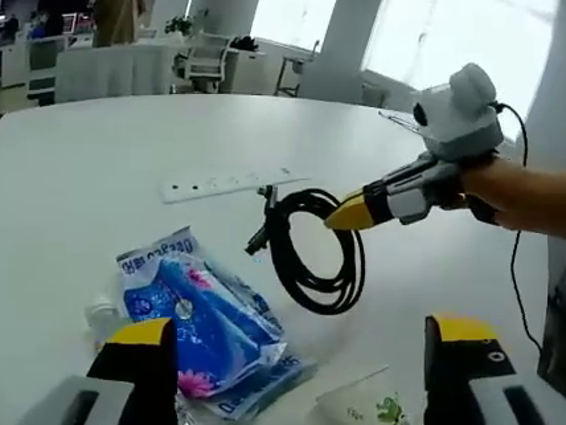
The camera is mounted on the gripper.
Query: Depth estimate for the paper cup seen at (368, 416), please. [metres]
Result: 0.159
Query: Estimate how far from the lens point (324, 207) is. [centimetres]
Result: 25.8
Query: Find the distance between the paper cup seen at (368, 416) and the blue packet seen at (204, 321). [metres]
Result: 0.156
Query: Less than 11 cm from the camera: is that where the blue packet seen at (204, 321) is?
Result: Nope
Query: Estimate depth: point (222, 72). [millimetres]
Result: 2964
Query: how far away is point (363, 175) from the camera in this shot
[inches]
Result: 25.4
